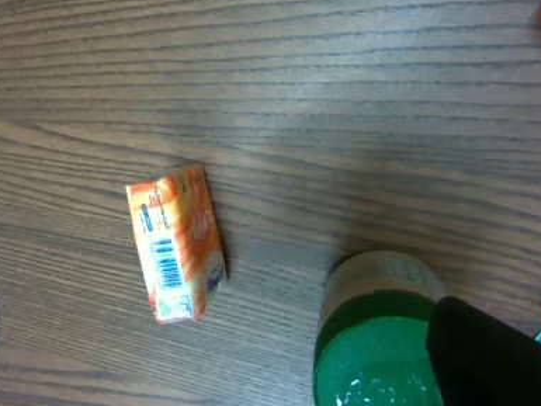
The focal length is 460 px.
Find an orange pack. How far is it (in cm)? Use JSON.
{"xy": [174, 224], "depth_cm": 22.5}
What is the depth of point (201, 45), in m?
0.27
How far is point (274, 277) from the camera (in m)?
0.27
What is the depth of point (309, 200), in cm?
25.6
